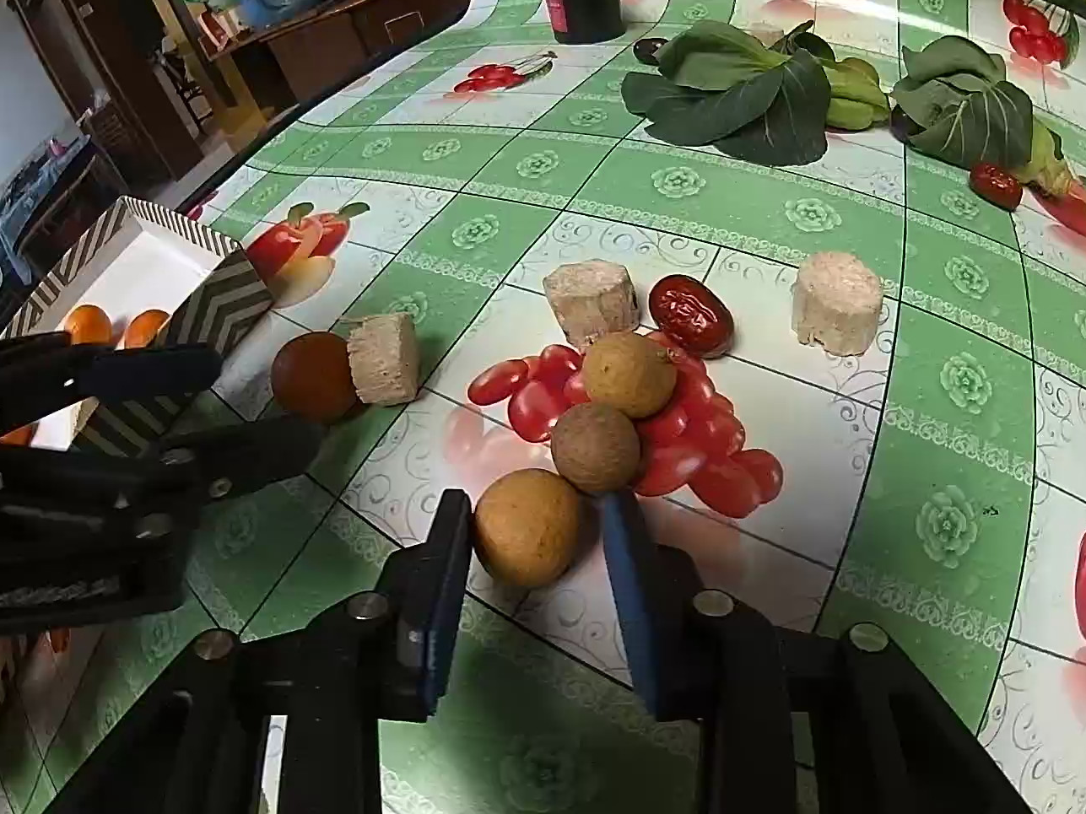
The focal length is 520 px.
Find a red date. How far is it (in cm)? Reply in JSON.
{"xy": [691, 305], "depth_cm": 14.0}
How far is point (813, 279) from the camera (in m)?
0.133
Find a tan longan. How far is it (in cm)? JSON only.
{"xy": [529, 527], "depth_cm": 11.0}
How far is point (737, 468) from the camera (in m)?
0.127
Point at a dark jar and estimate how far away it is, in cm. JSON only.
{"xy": [581, 0], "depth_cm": 30.7}
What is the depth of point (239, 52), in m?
1.461
